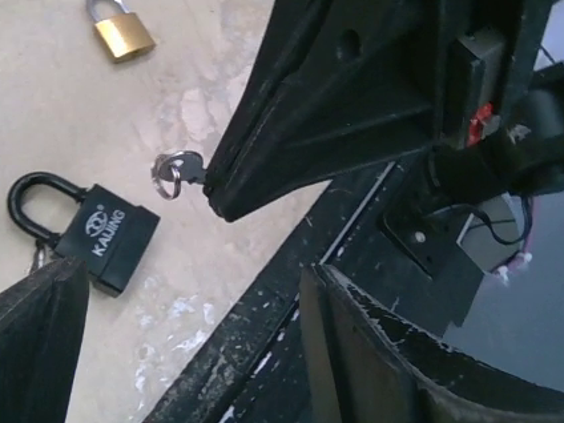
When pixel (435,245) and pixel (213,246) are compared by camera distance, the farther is pixel (435,245).
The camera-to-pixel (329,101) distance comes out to 16.8 cm.
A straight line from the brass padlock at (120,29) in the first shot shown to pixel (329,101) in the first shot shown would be 28.4 cm long.
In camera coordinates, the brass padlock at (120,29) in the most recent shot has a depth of 40.0 cm.
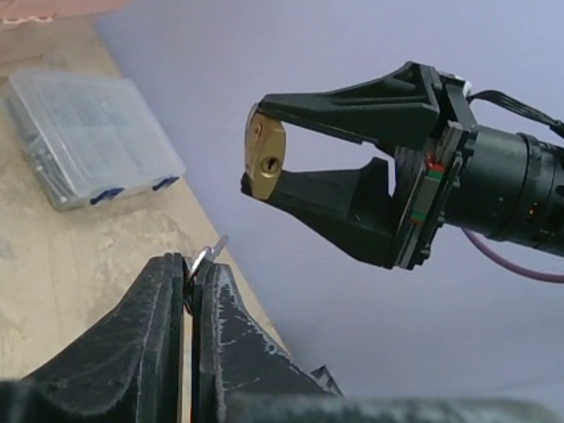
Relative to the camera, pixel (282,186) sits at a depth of 29.1 cm.
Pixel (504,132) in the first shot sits 43.4 cm from the camera.
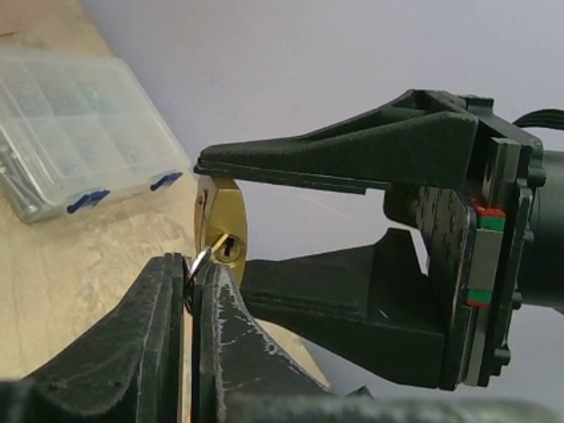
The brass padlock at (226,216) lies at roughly 16.4 cm from the camera.
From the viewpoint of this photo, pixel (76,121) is 43.8 cm away.
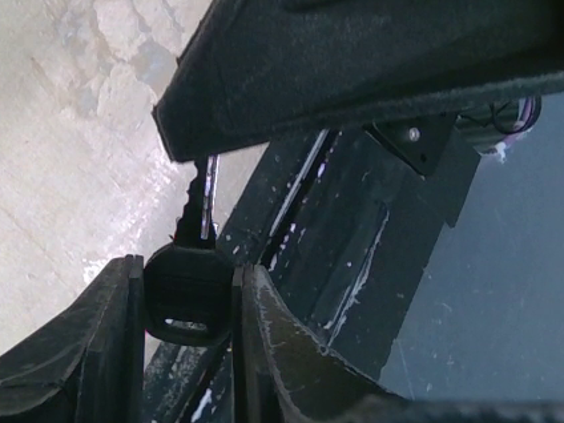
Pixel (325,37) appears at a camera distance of 10.2 cm.
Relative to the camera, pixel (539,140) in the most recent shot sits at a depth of 50.6 cm.
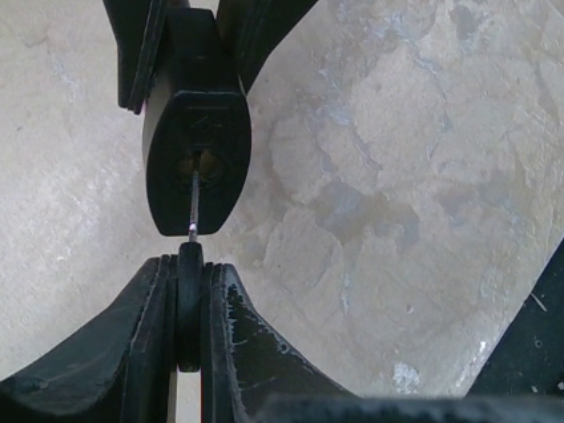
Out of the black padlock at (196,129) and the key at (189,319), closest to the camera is the key.
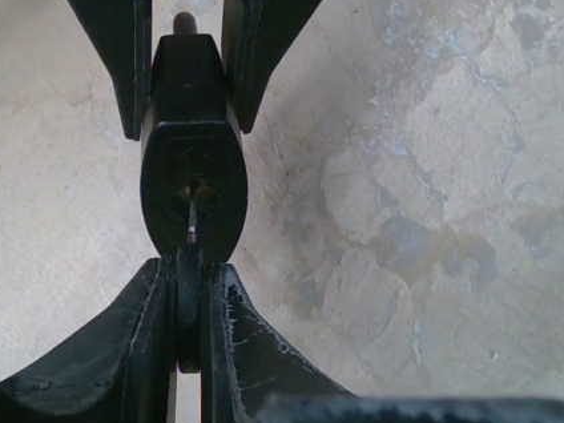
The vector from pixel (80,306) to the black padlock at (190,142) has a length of 12.8 cm.
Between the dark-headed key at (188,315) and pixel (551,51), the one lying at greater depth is pixel (551,51).
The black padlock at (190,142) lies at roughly 14.3 cm from the camera.
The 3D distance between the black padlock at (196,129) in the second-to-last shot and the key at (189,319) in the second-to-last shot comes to 5.1 cm.
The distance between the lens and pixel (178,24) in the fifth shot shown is 16.1 cm.
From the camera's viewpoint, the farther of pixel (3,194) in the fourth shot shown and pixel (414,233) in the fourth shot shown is pixel (414,233) in the fourth shot shown.
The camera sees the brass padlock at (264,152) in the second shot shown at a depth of 26.7 cm.
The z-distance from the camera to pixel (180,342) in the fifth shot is 12.2 cm.
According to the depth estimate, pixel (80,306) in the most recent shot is 23.8 cm from the camera.
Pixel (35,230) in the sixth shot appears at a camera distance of 25.3 cm.
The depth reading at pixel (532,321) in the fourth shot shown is 49.2 cm.
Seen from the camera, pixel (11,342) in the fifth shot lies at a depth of 22.5 cm.
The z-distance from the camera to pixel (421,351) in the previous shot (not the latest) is 24.5 cm.
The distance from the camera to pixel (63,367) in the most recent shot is 7.8 cm.
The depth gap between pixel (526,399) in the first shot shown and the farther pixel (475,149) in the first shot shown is 38.8 cm.
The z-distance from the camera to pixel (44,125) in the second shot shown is 48.5 cm.
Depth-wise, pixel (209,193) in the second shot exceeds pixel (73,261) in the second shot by 31.7 cm.
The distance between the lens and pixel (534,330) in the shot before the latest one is 25.4 cm.
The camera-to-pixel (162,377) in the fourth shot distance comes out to 8.8 cm.
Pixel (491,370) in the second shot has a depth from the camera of 72.3 cm.
